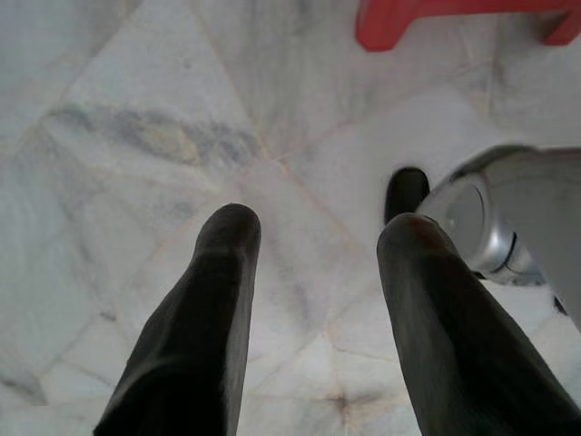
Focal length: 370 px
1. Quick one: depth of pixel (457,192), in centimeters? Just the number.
29.7
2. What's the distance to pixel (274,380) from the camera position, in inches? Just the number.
26.4
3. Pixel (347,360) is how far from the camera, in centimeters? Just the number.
65.4
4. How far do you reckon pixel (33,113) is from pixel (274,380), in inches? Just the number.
25.9
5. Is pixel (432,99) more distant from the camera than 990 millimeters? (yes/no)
No
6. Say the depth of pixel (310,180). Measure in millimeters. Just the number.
620
